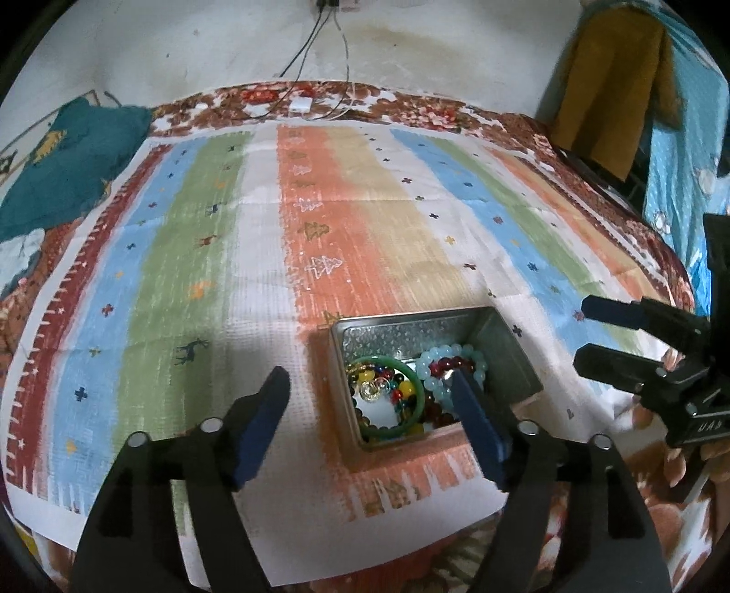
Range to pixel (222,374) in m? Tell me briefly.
Estimated at 0.208 metres.

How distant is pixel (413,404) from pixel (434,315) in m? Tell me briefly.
roughly 0.077 metres

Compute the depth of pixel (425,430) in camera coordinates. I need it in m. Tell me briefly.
Around 0.211 metres.

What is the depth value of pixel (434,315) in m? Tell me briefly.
0.213 metres.

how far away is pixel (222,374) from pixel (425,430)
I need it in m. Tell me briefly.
My estimate is 0.176 metres.

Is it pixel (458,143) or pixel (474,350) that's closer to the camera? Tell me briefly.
Pixel (474,350), it seems.

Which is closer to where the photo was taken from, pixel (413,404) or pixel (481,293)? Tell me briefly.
pixel (413,404)

